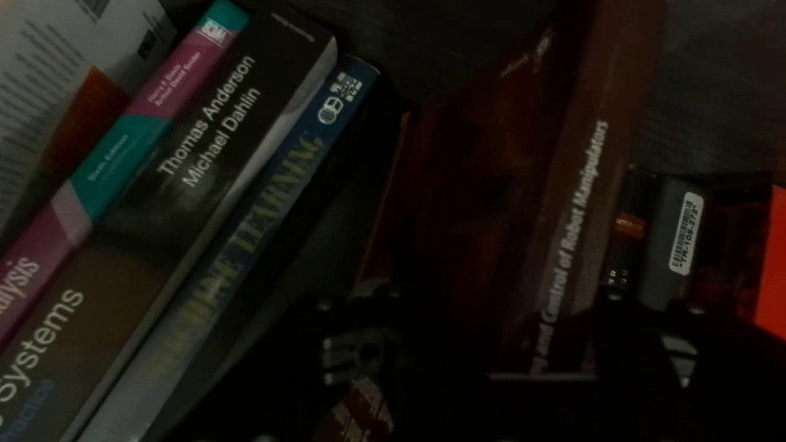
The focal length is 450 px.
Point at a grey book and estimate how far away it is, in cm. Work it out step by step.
Location: (664, 245)
Edge pixels: (647, 239), (695, 250)
Size in pixels = sqrt((695 - 647)^2 + (250 - 239)^2) = 49 px
Physical size ≈ 2.8 cm
Distance = focal length * physical size / size in pixels = 450 * 2.8 / 49 = 25.7 cm
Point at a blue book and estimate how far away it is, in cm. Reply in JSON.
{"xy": [245, 245], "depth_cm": 19.9}
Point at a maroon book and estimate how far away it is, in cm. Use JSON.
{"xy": [584, 202], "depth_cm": 10.6}
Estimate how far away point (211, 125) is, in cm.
18.7
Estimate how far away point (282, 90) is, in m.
0.194
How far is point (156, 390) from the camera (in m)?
0.186
